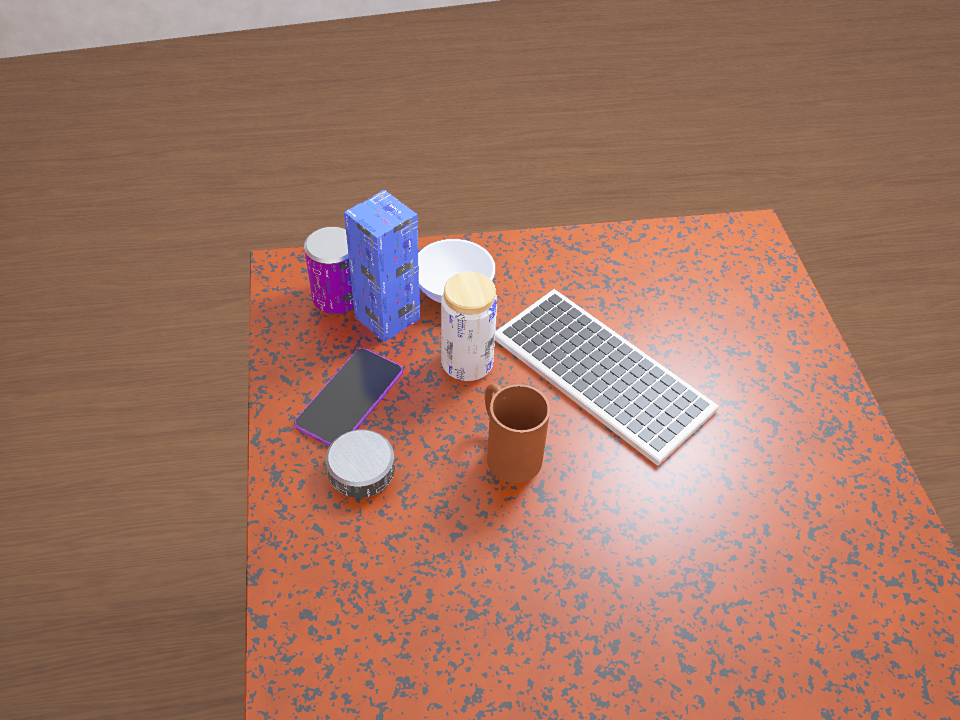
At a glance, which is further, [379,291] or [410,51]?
[410,51]

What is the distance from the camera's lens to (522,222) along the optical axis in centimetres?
271.7

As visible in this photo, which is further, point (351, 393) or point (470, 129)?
point (470, 129)

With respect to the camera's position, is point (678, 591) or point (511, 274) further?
point (511, 274)

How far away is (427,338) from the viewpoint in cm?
131.3

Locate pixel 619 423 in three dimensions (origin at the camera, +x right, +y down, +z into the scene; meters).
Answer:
(0.184, 0.084, 1.209)

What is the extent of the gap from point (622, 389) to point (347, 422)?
37.1cm

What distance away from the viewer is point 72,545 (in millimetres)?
1995

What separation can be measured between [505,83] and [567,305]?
2.038m

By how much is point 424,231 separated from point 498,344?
4.678 ft

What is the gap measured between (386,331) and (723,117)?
2.176 metres

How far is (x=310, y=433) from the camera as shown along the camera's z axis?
3.907 feet

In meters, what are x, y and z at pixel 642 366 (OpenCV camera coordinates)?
(0.225, 0.009, 1.269)

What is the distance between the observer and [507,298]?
136.9 cm

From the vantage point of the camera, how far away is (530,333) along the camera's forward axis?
1.302 meters

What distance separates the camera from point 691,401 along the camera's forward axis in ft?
4.043

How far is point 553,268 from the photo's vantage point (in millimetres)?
1413
